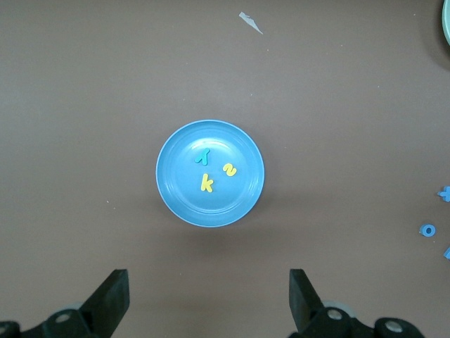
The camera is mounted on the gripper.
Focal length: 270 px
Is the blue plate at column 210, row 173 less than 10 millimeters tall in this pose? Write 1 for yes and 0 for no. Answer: 0
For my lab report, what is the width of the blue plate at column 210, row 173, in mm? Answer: 196 millimeters
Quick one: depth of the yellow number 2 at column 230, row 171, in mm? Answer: 511 millimeters
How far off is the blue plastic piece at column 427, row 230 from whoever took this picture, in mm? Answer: 527 millimeters
